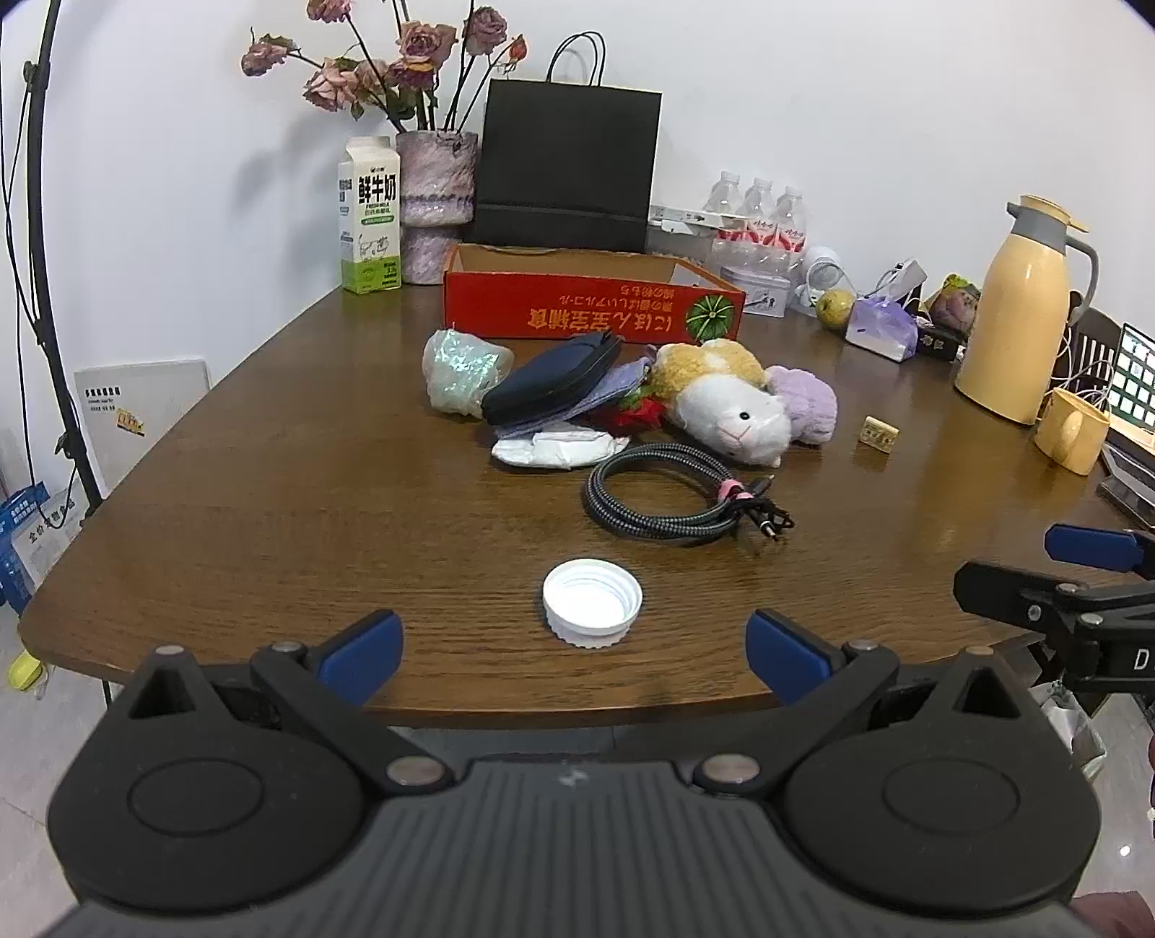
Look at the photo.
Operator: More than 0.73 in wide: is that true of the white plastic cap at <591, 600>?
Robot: Yep.
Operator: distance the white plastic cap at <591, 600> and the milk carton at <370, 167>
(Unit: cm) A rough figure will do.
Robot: roughly 70 cm
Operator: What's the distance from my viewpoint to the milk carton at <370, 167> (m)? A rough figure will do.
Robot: That's 0.62 m.
